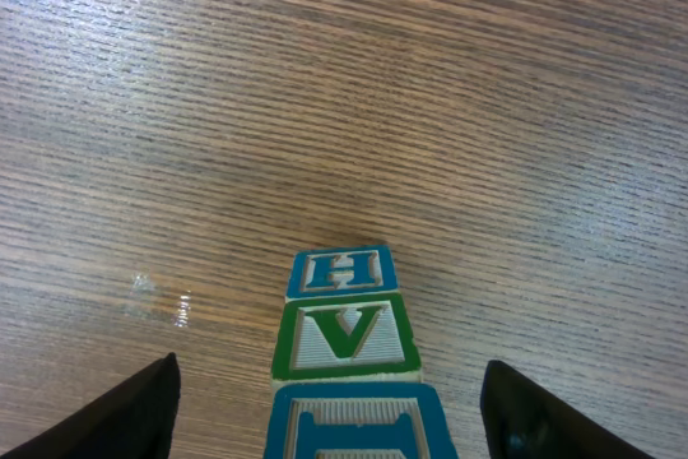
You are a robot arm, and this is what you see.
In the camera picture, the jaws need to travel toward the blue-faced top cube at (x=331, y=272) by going up.
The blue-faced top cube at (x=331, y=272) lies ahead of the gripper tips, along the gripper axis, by 29 mm.
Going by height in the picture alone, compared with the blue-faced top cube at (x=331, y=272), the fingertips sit lower.
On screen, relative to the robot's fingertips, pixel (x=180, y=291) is higher.
